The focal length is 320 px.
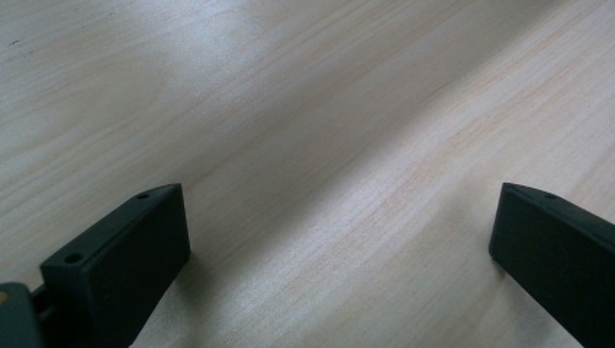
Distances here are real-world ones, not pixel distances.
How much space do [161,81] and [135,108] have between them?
18mm

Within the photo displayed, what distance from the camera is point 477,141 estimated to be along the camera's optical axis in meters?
0.141

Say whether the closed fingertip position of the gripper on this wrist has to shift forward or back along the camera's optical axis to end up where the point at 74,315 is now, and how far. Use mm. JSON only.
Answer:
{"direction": "back", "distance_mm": 55}

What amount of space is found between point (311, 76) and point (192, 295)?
111 mm

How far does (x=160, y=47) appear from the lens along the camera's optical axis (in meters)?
0.165

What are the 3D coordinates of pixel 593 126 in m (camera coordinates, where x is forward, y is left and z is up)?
(0.146, -0.133, 0.022)

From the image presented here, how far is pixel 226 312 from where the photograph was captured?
10.9 centimetres

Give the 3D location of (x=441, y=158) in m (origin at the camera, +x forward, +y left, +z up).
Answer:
(0.137, -0.058, 0.007)

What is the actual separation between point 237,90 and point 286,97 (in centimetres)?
2.4

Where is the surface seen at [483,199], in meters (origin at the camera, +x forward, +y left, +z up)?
(0.129, -0.072, -0.010)

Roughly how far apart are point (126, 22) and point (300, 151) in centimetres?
12.8

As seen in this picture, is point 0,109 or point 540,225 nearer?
point 540,225

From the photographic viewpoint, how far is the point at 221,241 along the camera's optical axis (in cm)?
12.0

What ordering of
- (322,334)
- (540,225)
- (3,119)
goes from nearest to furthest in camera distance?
(540,225) → (322,334) → (3,119)

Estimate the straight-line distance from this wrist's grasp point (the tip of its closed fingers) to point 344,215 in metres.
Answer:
0.015

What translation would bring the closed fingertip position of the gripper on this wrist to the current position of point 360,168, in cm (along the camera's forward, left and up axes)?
(2.1, -1.3, 1.0)

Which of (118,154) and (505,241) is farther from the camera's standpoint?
(118,154)

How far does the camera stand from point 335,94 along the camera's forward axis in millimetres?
152

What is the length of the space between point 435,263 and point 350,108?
0.253ft

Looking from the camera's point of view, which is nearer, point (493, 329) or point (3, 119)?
point (493, 329)

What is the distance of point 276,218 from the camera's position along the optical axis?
12.4 cm

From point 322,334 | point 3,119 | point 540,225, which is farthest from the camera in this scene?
point 3,119

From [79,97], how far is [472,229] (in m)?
0.185

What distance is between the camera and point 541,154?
0.138m

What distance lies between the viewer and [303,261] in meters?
0.117

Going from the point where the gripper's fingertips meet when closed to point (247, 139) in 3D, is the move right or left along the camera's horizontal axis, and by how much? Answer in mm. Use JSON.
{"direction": "left", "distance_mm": 36}

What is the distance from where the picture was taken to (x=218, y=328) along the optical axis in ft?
0.352
